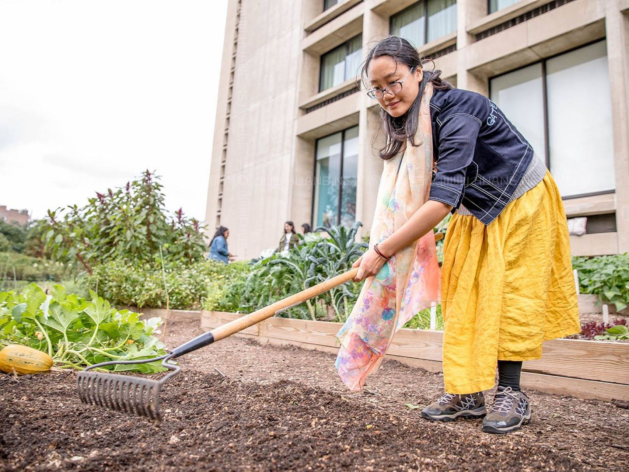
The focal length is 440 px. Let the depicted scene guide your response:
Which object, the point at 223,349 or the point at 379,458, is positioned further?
the point at 223,349

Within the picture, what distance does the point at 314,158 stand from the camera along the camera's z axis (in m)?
11.8

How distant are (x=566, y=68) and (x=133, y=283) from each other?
7.35 m

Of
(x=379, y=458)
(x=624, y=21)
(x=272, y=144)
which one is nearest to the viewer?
(x=379, y=458)

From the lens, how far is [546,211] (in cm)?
177

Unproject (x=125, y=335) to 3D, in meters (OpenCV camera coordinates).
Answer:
(-1.10, 0.58, 2.56)

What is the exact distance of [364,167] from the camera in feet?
30.7

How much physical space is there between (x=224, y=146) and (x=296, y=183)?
4492 mm

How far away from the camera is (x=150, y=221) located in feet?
20.8

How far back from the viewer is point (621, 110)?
566 centimetres

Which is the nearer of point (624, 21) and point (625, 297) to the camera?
point (625, 297)

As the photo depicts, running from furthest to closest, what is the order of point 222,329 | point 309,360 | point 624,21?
point 624,21, point 309,360, point 222,329

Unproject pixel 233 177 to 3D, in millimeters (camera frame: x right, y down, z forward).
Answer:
(-2527, -1835, 13755)

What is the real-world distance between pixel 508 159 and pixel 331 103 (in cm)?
957

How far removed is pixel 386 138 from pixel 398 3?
9203mm

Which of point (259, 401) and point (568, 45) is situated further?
point (568, 45)

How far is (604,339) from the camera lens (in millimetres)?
2821

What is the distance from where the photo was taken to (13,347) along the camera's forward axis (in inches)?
88.9

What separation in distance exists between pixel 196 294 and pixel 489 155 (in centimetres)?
490

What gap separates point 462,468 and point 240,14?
1656cm

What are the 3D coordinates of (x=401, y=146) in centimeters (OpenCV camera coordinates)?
(37, -39, 187)

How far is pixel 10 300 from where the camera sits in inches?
119

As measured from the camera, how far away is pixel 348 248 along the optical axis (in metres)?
3.88
